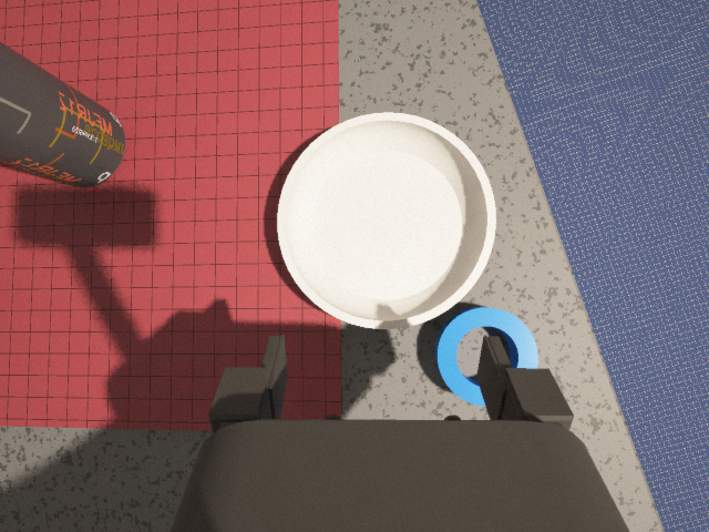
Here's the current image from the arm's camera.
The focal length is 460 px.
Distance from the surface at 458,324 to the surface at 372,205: 8cm
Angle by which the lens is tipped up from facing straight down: 8°
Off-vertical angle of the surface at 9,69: 0°
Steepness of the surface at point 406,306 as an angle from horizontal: 49°
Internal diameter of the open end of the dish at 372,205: 11cm
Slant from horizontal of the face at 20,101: 90°
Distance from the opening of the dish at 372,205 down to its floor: 2cm
